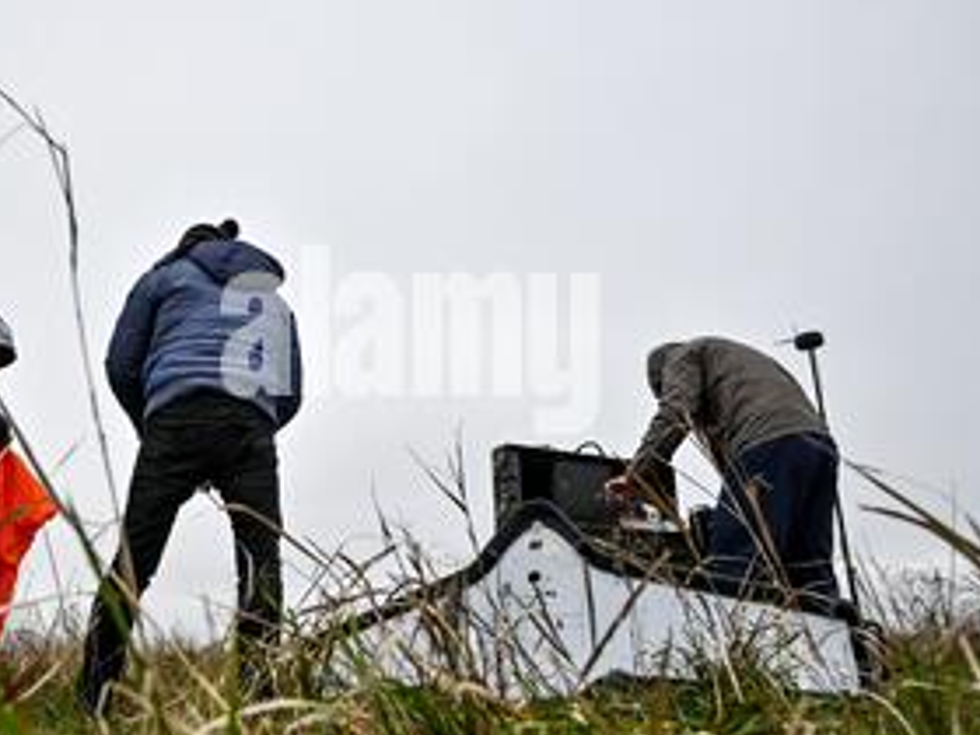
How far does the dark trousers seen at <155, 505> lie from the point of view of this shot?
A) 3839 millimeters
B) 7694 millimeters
A)

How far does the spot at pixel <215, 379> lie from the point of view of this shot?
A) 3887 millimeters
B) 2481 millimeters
A)

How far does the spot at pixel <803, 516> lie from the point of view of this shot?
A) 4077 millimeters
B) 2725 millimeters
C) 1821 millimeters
A)

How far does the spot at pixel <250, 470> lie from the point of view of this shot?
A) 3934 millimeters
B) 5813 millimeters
A)

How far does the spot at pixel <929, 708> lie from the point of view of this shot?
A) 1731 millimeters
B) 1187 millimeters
A)

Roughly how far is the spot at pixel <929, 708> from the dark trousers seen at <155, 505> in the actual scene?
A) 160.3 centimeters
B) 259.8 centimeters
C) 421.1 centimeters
B)

